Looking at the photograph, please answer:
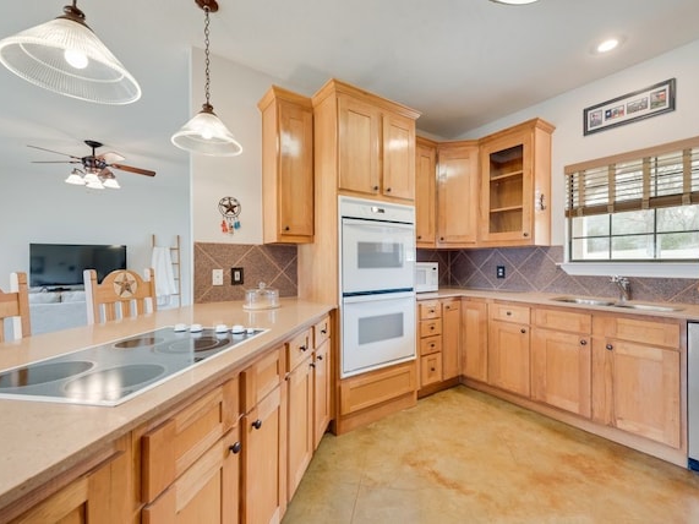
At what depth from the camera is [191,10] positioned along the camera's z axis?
1884 millimetres

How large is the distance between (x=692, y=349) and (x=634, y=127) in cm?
168

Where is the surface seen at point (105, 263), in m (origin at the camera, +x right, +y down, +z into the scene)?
(-4.39, 0.03, 5.89)

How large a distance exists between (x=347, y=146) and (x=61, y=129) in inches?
140

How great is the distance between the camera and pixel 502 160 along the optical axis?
10.2ft

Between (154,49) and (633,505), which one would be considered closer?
(633,505)

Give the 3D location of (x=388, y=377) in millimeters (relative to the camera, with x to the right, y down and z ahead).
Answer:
(301, 880, 2405)

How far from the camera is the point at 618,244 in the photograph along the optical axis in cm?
250

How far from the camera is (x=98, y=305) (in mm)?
1759

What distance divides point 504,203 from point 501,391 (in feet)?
5.81

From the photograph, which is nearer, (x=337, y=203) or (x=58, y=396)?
(x=58, y=396)

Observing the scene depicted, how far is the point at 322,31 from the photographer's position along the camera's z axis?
81.0 inches

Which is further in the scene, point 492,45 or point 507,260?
point 507,260

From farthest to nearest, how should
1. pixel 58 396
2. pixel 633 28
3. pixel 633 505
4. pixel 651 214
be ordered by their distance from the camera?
pixel 651 214
pixel 633 28
pixel 633 505
pixel 58 396

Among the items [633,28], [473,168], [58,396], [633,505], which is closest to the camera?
[58,396]

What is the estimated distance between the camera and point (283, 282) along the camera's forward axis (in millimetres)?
2568

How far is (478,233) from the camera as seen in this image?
3095mm

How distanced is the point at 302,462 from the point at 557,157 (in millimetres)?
3131

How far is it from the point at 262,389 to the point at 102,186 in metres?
4.12

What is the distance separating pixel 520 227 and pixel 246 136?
8.34ft

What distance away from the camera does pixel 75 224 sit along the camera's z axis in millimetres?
5682

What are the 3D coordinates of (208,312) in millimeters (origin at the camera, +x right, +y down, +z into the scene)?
(-817, 296, 1880)

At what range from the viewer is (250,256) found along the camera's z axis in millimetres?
2441
